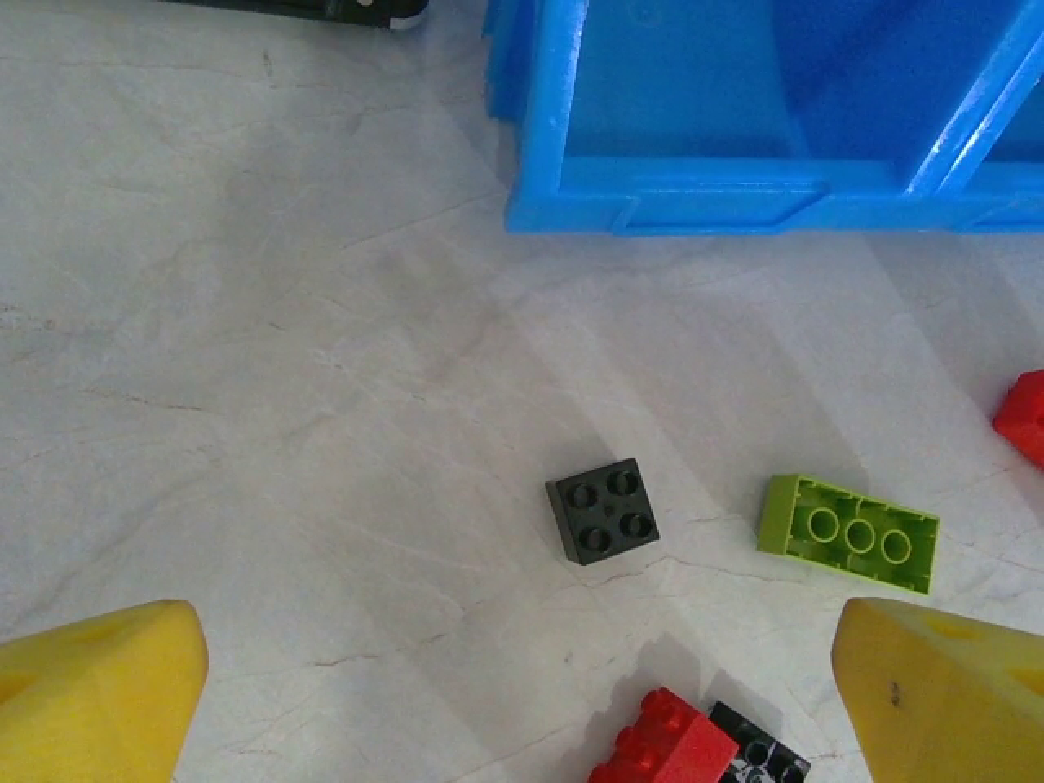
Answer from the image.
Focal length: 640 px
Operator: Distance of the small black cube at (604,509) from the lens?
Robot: 23.1cm
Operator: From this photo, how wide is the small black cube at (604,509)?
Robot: 3.4cm
